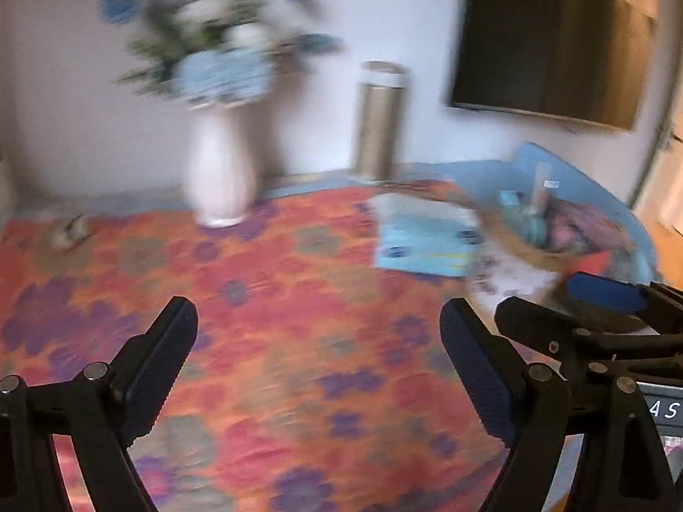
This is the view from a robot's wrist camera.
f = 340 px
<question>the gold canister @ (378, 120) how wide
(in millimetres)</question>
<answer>Around 70 mm</answer>
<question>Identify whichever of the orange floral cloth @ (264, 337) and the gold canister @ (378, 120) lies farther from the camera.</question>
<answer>The gold canister</answer>
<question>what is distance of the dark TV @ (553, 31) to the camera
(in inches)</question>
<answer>Around 18.1 in</answer>
